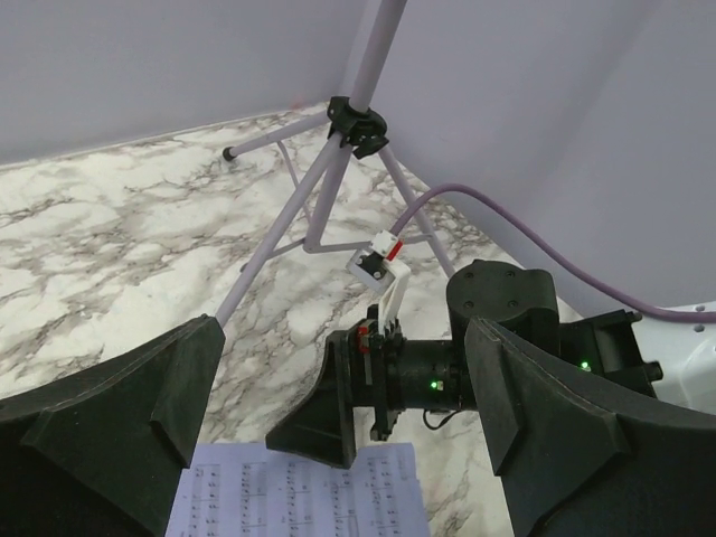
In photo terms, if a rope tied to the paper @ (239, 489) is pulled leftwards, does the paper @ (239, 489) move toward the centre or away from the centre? away from the centre
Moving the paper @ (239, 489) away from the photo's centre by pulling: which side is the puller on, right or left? left
